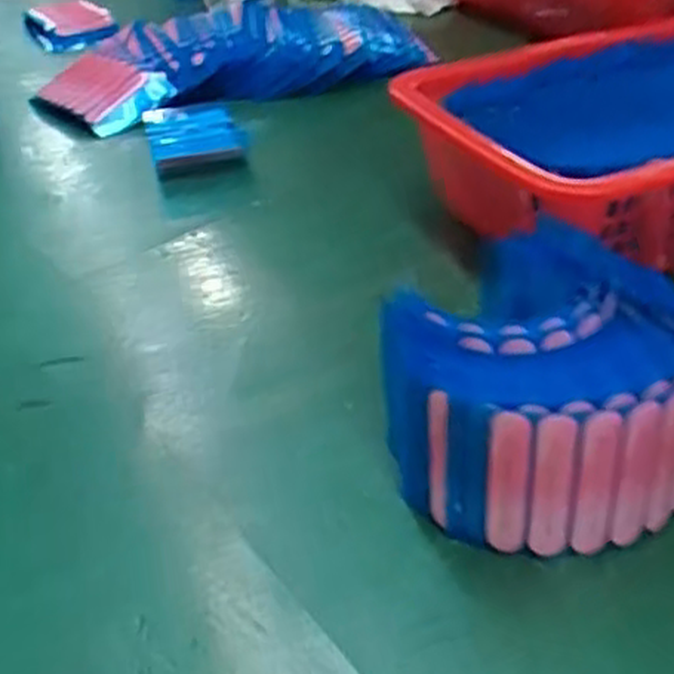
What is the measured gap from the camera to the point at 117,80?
0.600 m

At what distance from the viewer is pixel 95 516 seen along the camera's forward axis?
280 millimetres

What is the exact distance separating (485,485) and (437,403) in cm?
2.8

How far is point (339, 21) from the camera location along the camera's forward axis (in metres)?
0.658

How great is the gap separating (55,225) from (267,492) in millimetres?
249

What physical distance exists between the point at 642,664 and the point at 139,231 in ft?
1.012

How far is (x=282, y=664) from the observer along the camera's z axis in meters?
0.232

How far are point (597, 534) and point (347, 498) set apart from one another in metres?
0.078

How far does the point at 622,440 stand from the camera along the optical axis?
0.232 meters

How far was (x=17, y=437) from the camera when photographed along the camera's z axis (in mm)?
318

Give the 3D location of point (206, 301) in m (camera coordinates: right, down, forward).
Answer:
(-0.057, -0.016, 0.379)

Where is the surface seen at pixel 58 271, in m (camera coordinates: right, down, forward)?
(-0.137, -0.032, 0.426)

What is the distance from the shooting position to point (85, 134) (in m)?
0.566

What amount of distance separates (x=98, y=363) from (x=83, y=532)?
93 mm

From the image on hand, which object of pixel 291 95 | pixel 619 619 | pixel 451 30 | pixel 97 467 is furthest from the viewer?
pixel 451 30

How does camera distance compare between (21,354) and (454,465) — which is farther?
(21,354)

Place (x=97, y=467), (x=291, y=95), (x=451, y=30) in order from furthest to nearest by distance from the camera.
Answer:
(x=451, y=30), (x=291, y=95), (x=97, y=467)

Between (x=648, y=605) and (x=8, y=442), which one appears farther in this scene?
(x=8, y=442)

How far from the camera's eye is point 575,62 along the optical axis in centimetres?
44.7

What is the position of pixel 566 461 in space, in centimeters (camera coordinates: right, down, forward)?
(6.1, 3.3, 23.5)

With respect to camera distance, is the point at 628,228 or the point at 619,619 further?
the point at 628,228

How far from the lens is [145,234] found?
1.436ft
